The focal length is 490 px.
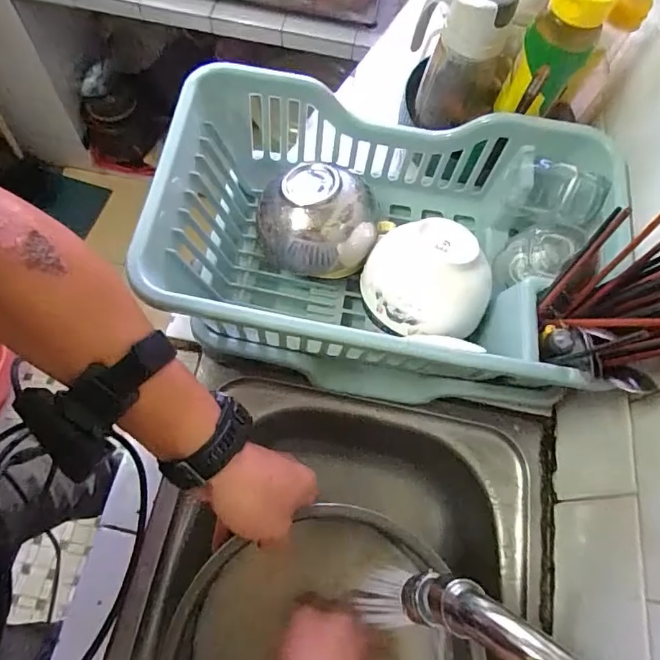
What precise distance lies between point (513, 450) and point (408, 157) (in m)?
0.35

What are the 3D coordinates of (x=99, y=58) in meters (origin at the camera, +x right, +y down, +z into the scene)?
(-0.656, -0.773, 1.336)

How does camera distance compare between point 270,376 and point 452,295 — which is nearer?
point 452,295

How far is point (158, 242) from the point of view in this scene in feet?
1.36

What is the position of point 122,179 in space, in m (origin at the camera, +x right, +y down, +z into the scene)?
(-0.648, -0.469, 1.485)

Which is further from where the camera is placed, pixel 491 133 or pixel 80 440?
pixel 491 133

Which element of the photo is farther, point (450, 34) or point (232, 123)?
point (232, 123)

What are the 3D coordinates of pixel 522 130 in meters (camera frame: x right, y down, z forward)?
(0.195, -0.203, 0.486)

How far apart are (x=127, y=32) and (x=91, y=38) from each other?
127 millimetres

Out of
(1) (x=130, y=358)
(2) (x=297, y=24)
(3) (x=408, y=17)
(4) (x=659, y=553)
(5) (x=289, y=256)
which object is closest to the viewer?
(1) (x=130, y=358)

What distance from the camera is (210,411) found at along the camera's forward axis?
334 millimetres

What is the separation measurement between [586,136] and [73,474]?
531mm

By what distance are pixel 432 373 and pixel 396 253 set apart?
13.1cm

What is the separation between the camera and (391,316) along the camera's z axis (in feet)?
1.55

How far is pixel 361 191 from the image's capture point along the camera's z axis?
0.51 meters

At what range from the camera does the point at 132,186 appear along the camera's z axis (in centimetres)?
150.0

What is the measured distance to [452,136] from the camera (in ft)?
1.65

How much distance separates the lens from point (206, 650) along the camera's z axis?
17.62 inches

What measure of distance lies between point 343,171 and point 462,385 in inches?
10.08

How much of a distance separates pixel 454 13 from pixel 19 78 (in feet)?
4.02

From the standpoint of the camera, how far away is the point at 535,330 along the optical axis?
0.46 meters

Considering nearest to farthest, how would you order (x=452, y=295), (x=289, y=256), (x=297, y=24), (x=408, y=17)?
(x=452, y=295) → (x=289, y=256) → (x=408, y=17) → (x=297, y=24)

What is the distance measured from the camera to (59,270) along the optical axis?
28.2cm
